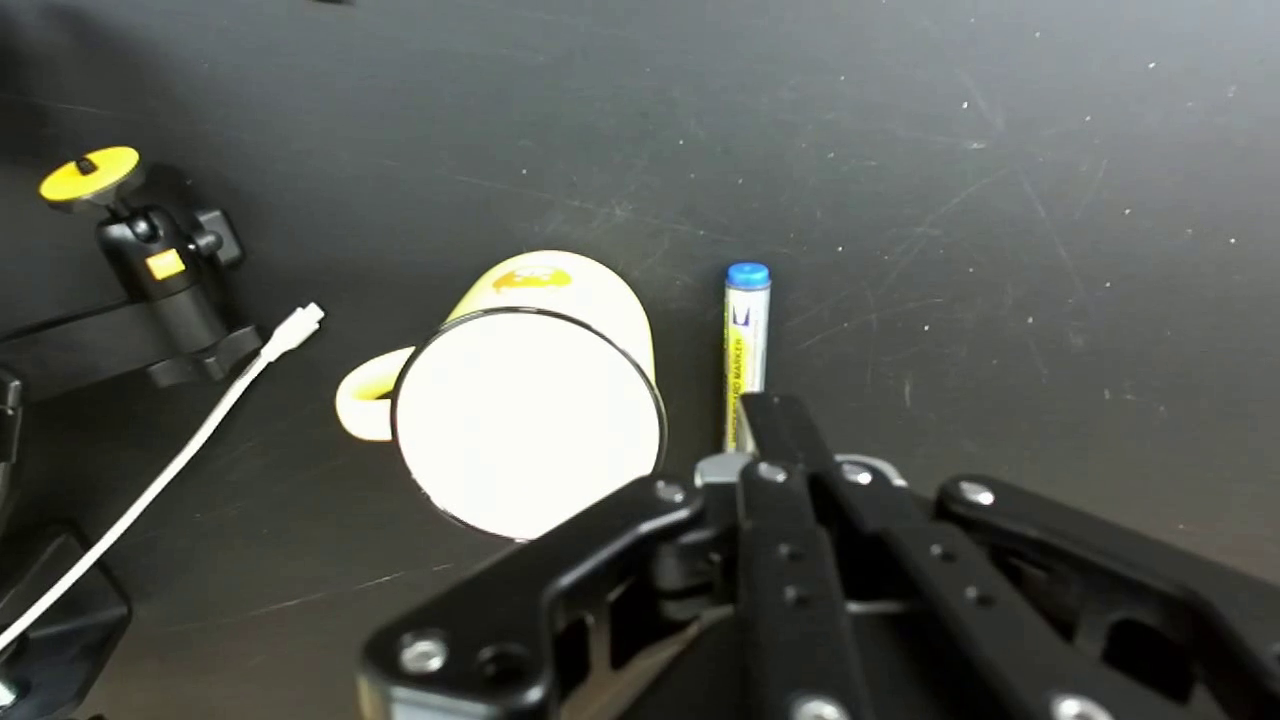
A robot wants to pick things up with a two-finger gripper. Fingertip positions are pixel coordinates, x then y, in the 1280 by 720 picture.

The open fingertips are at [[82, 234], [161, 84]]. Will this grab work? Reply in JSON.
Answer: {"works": false, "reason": "blocked"}

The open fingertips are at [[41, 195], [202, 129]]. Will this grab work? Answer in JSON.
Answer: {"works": true}

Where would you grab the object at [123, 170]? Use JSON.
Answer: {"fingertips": [[106, 117], [142, 222]]}

